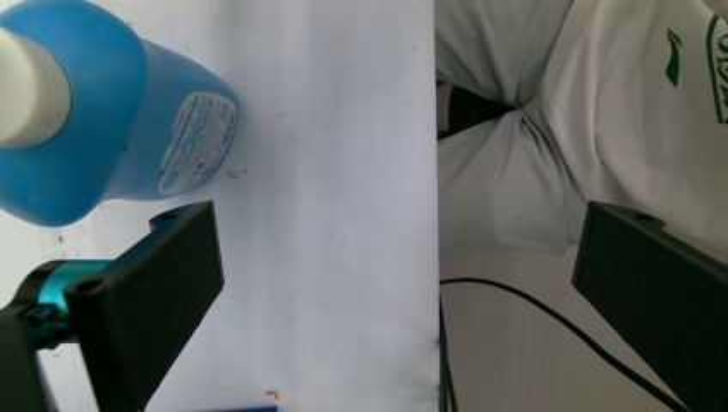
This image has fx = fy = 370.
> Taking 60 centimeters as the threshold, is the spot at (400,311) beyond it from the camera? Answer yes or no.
no
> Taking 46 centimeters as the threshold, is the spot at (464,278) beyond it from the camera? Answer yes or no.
yes
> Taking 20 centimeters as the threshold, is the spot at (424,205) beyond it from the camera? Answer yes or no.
yes
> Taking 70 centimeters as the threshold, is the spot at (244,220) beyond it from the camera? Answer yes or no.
no
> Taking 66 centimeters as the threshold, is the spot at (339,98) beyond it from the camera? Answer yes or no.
no
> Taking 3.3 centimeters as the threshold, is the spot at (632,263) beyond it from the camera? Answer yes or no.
yes
